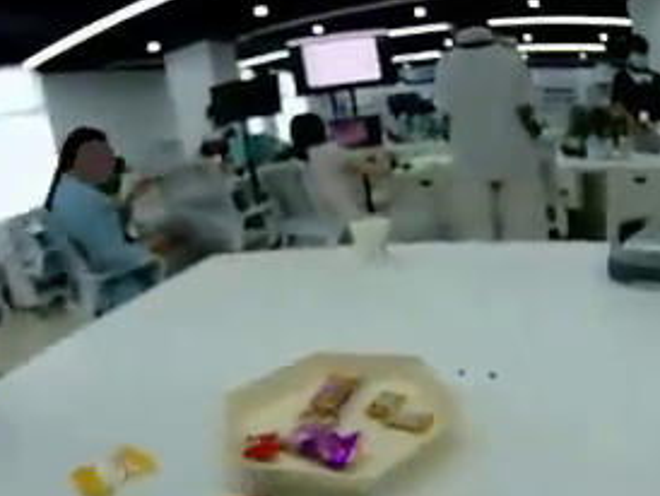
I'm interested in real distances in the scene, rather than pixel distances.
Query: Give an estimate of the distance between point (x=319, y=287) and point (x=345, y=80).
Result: approximately 237.1 centimetres
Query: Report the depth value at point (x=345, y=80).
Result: approximately 298.3 centimetres
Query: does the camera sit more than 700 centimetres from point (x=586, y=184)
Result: no
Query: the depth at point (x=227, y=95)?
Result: approximately 403.4 centimetres
